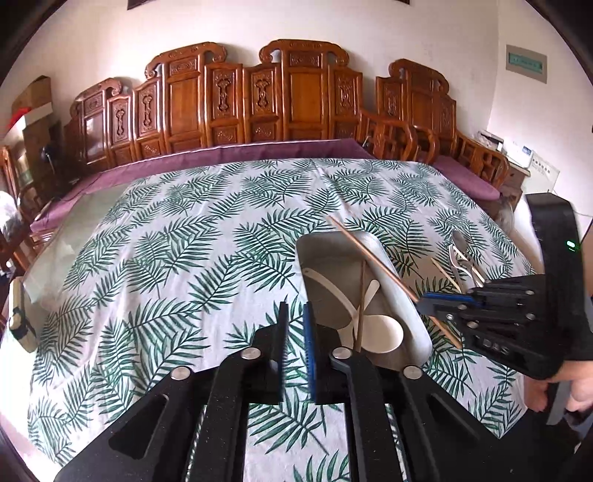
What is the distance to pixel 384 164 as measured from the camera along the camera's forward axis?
0.687 metres

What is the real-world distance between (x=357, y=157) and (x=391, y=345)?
3.240ft

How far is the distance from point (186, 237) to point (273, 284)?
0.649ft

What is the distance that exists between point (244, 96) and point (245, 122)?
6.48 inches

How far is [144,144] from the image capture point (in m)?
1.049

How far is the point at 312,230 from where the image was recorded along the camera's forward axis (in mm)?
409

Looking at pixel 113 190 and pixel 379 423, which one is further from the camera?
pixel 113 190

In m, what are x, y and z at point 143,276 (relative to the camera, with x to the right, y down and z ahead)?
(-0.256, 0.039, 0.319)

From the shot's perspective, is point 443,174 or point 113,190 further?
point 443,174

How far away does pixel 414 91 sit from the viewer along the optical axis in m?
1.086

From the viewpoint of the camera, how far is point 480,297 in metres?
0.151

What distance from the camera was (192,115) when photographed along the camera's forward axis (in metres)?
1.036

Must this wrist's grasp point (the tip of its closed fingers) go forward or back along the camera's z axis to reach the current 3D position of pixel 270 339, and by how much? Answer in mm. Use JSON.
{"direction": "back", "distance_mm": 38}

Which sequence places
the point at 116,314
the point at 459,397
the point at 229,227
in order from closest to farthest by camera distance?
the point at 459,397, the point at 116,314, the point at 229,227

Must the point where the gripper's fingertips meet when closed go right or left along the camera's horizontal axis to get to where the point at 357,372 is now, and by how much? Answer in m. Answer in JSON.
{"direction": "right", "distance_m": 0.021}

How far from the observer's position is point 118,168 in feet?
3.302

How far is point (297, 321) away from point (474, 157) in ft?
5.370

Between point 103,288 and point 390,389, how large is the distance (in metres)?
0.432

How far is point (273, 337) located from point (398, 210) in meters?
0.477

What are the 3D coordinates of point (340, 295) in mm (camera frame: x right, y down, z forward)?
(57, 56, 288)

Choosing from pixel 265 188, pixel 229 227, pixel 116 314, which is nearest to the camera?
pixel 116 314

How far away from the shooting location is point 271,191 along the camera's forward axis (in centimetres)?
51.5

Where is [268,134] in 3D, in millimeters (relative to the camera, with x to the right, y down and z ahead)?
(-159, -675, 1176)

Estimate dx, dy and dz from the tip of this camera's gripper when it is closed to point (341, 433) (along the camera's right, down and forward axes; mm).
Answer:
(47, 151, 47)

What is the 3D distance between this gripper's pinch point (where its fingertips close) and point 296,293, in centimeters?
18.1

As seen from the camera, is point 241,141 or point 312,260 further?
point 241,141

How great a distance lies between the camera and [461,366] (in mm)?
219
